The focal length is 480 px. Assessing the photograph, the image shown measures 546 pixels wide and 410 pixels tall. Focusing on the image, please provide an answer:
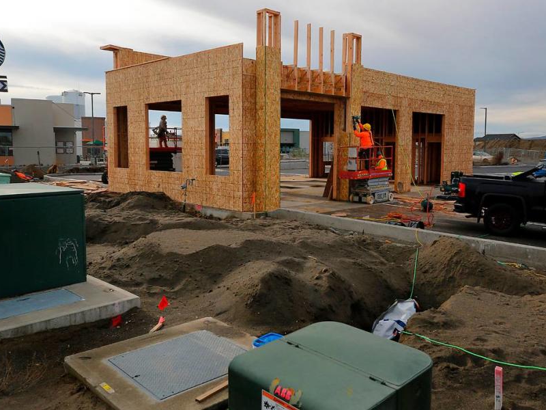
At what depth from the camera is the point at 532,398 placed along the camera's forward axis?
4.36m

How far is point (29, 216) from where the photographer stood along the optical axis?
19.0 ft

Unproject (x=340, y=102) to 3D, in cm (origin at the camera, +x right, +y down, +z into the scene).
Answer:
(267, -407, 1882)

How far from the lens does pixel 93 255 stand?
33.2 feet

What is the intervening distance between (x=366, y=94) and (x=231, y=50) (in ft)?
25.2

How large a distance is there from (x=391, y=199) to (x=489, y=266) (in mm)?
10543

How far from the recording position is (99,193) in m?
21.0

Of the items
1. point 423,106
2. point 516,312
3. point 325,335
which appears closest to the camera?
point 325,335

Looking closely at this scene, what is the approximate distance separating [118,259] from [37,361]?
4.03m

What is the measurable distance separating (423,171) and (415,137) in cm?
202

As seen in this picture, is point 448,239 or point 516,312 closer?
point 516,312

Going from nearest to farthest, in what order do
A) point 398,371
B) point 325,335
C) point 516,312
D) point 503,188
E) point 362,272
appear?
point 398,371 < point 325,335 < point 516,312 < point 362,272 < point 503,188

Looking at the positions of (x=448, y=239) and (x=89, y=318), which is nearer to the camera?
(x=89, y=318)

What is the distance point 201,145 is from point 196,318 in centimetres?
1110

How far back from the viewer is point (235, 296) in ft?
22.1

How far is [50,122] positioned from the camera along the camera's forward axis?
47.2 m

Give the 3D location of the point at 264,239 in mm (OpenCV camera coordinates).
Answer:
(-171, 703, 9752)

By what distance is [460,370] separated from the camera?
193 inches

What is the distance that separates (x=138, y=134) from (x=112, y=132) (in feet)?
9.38

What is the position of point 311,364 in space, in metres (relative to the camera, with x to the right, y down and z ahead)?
(0.23, 0.96, 2.87)

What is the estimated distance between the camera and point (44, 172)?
35.6m

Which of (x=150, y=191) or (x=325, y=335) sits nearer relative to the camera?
(x=325, y=335)

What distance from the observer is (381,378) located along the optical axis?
2692 millimetres
